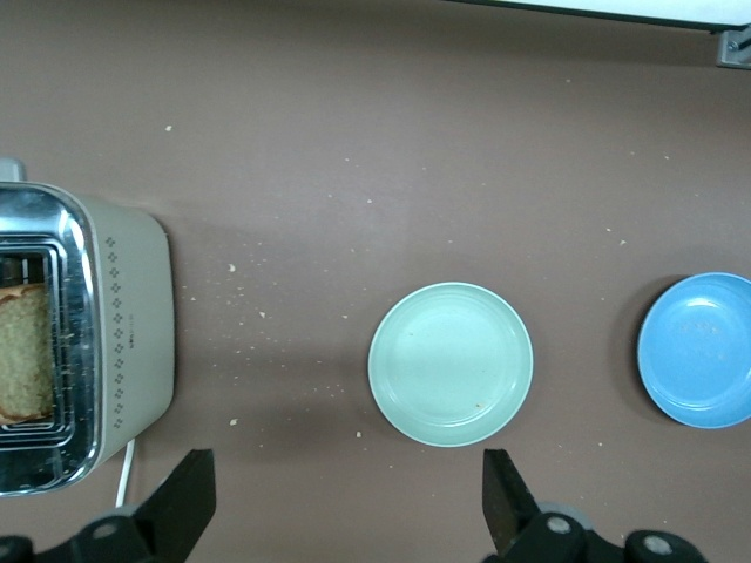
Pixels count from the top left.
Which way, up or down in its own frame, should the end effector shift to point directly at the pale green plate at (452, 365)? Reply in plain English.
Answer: For pointing at the pale green plate at (452, 365), the required vertical shift in the gripper frame is down.
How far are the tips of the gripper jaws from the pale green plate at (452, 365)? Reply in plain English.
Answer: The fingertips are 41.0 cm from the pale green plate.
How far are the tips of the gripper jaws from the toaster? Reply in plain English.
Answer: The fingertips are 32.1 cm from the toaster.
